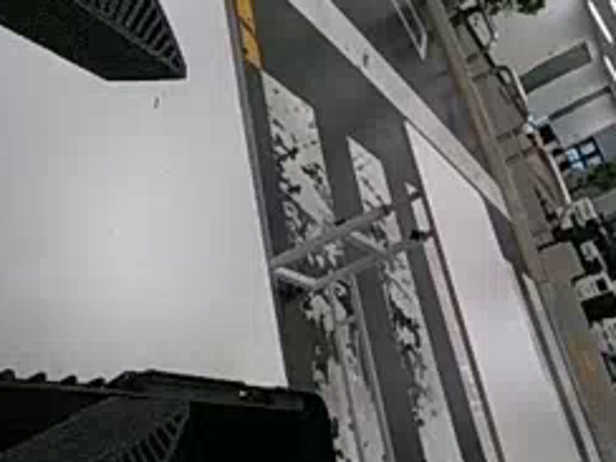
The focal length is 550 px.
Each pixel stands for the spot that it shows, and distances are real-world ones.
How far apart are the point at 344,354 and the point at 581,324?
5.646m

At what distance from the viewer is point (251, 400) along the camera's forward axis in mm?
326

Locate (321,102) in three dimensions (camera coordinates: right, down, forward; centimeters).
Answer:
(8.6, -70.8, 304.0)

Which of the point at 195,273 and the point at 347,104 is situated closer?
the point at 195,273

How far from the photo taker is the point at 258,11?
2.860m

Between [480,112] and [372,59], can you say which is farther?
[480,112]

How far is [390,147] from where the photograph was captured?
12.121ft

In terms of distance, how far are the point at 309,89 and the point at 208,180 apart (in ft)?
7.958

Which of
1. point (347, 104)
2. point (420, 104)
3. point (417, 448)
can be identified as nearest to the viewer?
point (417, 448)

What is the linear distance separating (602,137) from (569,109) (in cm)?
90.0

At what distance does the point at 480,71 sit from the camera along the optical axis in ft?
26.495

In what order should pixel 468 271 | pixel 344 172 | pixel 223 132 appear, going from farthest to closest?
pixel 344 172 → pixel 468 271 → pixel 223 132

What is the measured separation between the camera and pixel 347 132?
124.31 inches

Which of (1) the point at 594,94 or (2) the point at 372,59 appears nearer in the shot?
(2) the point at 372,59

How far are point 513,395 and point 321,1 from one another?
10.746ft

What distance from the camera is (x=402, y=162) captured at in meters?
3.767

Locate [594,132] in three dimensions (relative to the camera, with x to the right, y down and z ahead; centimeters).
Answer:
(596.5, -206.8, 1069.9)

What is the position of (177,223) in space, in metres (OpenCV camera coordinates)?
(-0.125, -0.007, 0.565)

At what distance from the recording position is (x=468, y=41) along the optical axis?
27.230ft

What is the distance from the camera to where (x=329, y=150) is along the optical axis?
285.1 cm

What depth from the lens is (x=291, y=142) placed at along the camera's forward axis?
2.531 m

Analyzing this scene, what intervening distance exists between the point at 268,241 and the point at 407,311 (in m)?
1.075

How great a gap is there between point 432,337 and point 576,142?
964.3 cm
